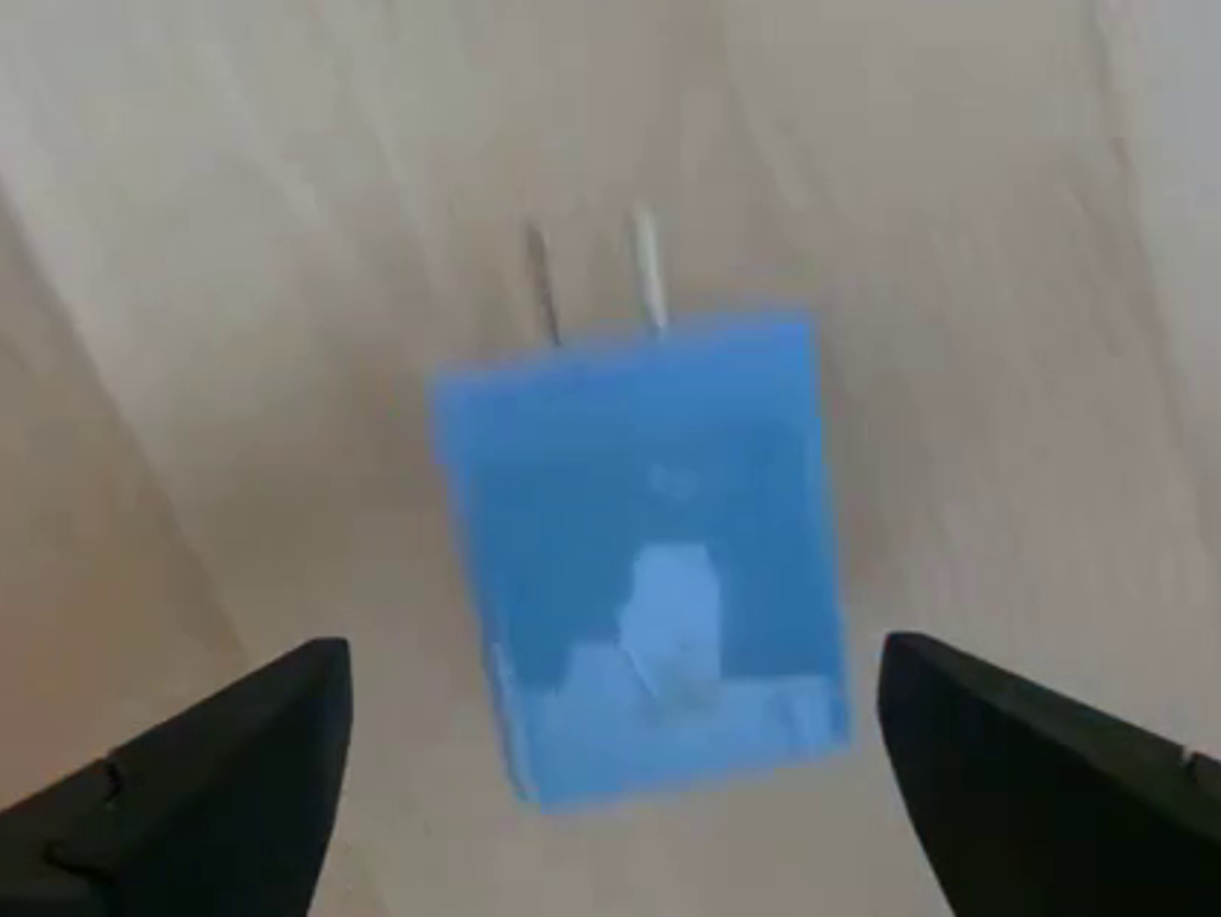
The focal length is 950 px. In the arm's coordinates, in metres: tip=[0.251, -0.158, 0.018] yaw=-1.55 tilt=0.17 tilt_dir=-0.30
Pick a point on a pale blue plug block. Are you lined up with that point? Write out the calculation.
Pale blue plug block: at (655, 553)
Where the gripper would land: (617, 651)
Gap right in the picture ≈ 0.004 m
Gap up in the picture ≈ 0.012 m
Picture right, in the arm's axes = (cos(yaw), sin(yaw)) = (cos(-1.55), sin(-1.55)) = (0.021, -1.000)
Picture up, in the arm's axes = (-sin(yaw), cos(yaw)) = (1.000, 0.021)
Move = gap right × picture right + gap up × picture up = 0.004 × (0.021, -1.000) + 0.012 × (1.000, 0.021) = (0.012, -0.004) m
Goal = tip + move = (0.251, -0.158) + (0.012, -0.004) = (0.263, -0.162) m
Distance to move = √(0.012² + (-0.004)²) = 0.013 m
Lined up (within 0.02 m)? 0.013 < 0.02, so yes
